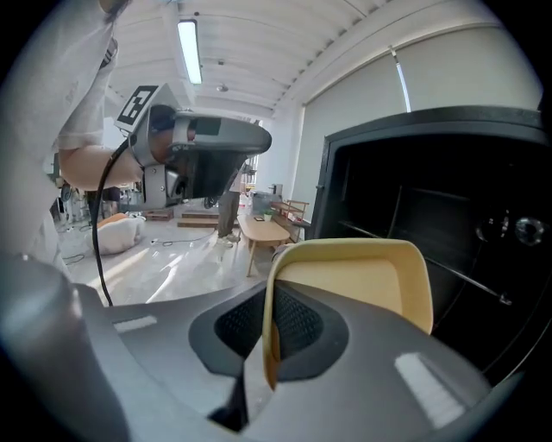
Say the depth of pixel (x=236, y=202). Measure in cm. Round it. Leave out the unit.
176

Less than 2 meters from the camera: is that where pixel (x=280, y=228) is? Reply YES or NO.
YES

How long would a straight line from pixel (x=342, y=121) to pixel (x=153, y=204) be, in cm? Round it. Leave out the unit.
182

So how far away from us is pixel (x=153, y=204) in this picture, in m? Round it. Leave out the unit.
0.11

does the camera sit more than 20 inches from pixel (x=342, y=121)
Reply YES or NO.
YES

